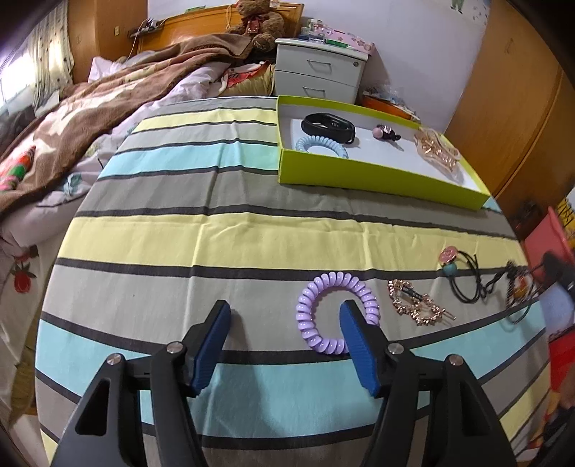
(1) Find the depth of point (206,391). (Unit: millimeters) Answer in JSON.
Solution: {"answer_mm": 96}
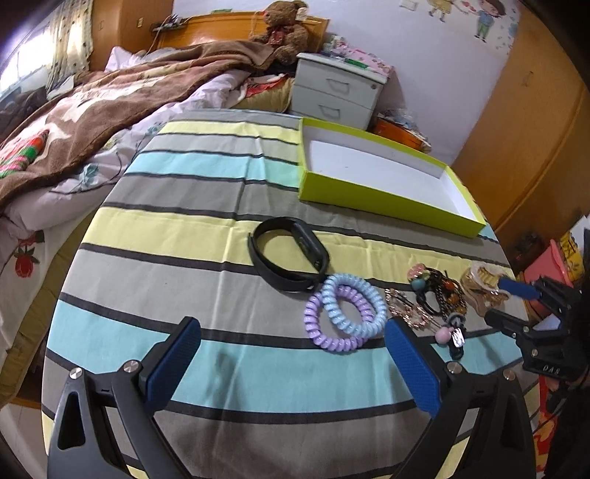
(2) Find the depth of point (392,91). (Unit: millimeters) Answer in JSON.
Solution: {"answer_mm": 1008}
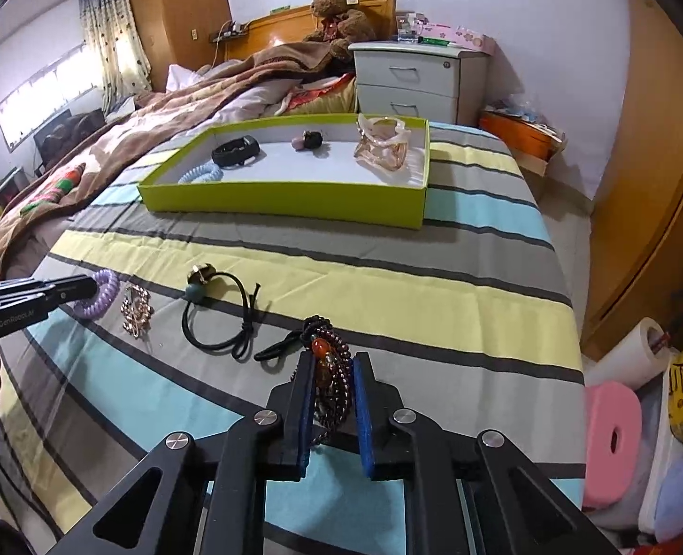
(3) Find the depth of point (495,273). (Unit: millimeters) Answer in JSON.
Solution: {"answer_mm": 164}
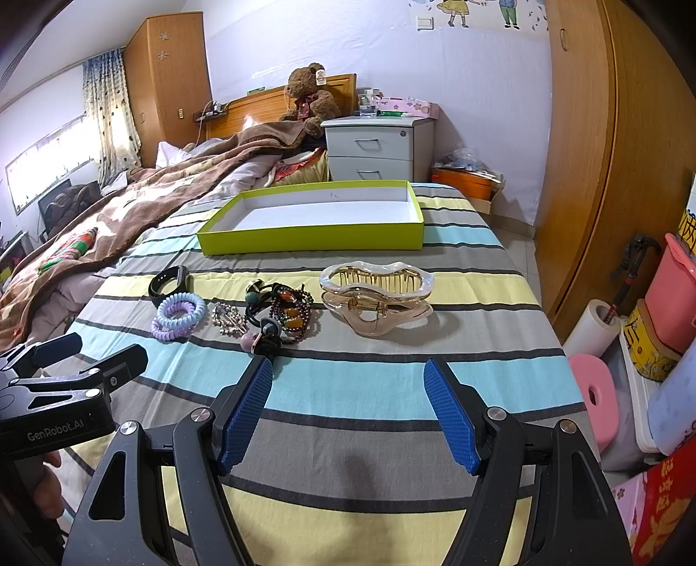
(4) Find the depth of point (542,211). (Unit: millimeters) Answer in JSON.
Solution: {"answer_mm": 1019}
